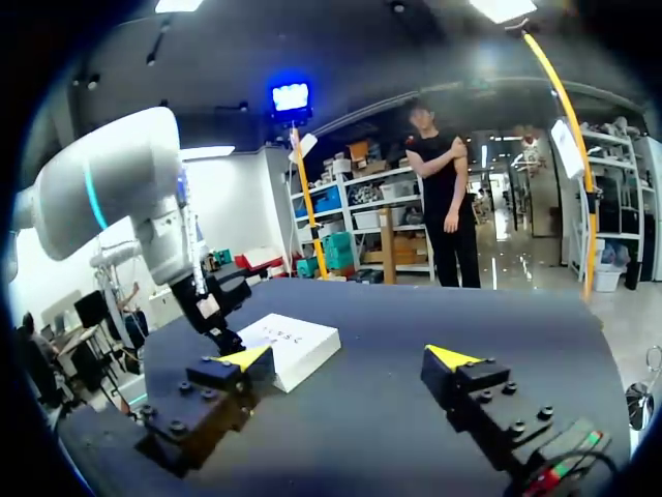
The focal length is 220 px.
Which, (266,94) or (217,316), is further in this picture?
(266,94)

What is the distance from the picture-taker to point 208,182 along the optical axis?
280.1cm

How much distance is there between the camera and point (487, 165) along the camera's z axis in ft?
13.280

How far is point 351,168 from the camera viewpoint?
113.70 inches

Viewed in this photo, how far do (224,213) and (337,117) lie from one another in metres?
2.485

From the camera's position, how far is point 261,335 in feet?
1.280

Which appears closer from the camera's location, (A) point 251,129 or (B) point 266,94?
(B) point 266,94

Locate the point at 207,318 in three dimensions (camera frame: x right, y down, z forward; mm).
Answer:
(-184, 70, 240)

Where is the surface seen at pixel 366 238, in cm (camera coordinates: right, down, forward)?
(31.3, -40.5, 326.4)

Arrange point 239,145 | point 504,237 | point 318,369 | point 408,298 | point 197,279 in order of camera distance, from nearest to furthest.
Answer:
point 197,279 → point 318,369 → point 408,298 → point 239,145 → point 504,237

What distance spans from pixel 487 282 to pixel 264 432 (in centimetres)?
271.8

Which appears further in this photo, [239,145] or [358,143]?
[239,145]

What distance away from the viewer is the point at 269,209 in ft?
12.105

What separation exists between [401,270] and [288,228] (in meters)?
2.174

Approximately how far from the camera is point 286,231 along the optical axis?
380.3cm

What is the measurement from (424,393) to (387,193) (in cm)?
270.1

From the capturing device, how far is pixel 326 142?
352.4 centimetres

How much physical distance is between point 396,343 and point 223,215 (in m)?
3.542

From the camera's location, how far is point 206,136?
2.547 m

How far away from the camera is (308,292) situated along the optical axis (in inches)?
29.21

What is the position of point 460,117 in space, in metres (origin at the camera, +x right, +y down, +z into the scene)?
(1.975, -2.544, 2.697)

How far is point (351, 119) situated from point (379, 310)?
346.0 centimetres

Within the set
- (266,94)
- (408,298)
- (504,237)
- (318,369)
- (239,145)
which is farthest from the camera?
(504,237)
